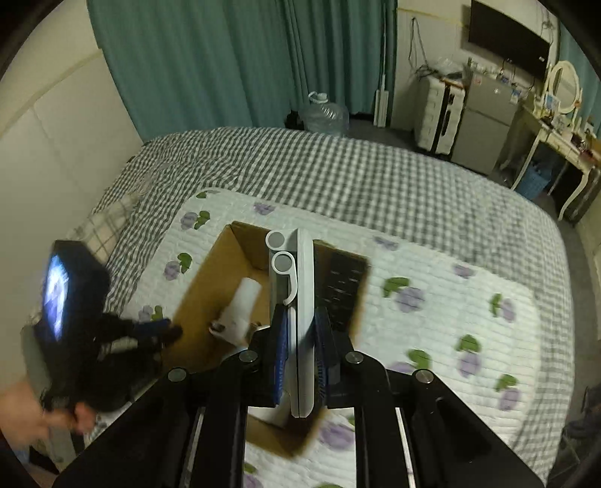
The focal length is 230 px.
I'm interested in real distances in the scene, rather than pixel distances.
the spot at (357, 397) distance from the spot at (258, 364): 34 millimetres
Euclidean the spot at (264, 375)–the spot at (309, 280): 55 millimetres
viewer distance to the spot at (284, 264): 111 millimetres
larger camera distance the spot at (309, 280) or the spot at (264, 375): the spot at (309, 280)
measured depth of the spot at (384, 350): 283 millimetres
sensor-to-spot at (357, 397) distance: 58 millimetres
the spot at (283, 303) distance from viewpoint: 110 millimetres
